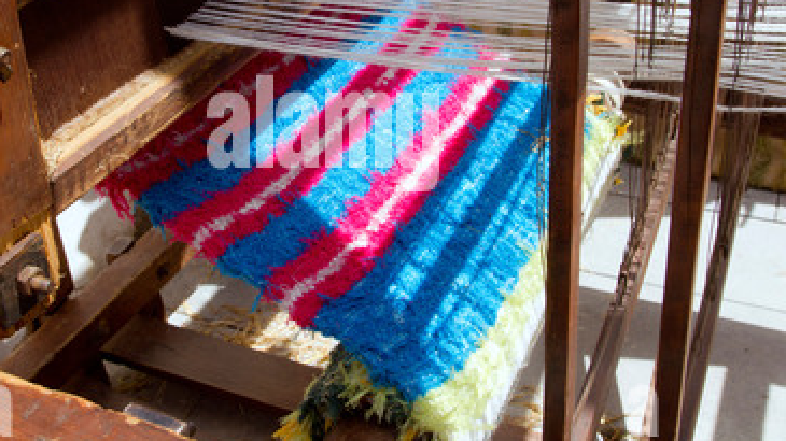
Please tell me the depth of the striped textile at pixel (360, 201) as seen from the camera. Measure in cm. 196.8 centimetres.
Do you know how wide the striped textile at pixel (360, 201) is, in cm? 57.6 centimetres.
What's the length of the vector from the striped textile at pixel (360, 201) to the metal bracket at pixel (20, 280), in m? 0.571 metres.
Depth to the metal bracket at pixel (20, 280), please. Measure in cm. 156.7 centimetres.
